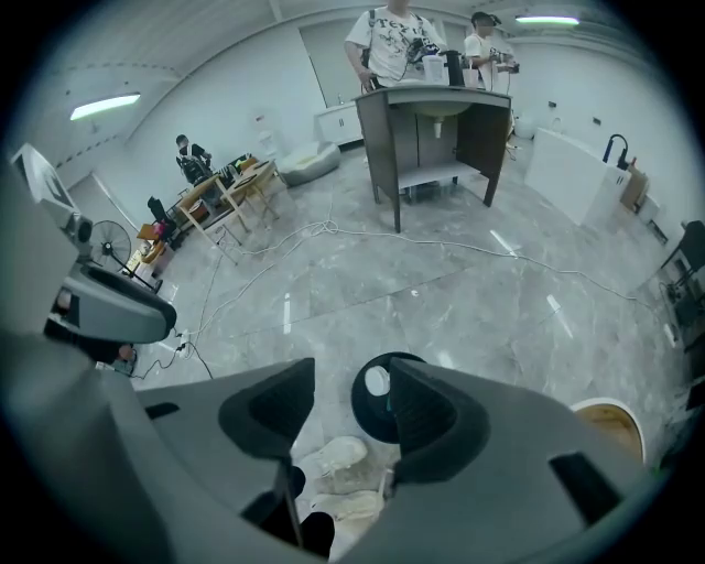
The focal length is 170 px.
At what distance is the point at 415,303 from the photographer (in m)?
0.693

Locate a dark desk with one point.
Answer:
(435, 128)

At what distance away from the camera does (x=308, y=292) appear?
87.4 cm

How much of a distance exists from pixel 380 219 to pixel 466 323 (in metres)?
0.816

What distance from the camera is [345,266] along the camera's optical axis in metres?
0.919

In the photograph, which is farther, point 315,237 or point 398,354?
point 315,237

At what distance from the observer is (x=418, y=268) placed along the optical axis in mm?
792

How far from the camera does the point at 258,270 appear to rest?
1.108 m

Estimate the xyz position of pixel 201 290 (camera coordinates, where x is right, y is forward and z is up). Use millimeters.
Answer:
(-1355, 1200, -87)

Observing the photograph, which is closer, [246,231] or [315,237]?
[315,237]

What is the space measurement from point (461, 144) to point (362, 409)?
1650 mm

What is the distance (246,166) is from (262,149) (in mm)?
446

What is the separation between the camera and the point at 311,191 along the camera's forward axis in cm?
170.8

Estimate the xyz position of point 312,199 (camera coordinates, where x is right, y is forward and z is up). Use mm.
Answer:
(-387, 1545, 808)

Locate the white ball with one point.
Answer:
(379,381)

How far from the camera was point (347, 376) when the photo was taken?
1.938ft

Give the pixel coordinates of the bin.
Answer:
(372, 416)

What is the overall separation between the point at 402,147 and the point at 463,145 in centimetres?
47.7

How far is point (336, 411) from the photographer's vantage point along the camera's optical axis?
52.1cm

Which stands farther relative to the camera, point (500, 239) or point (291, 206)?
point (291, 206)
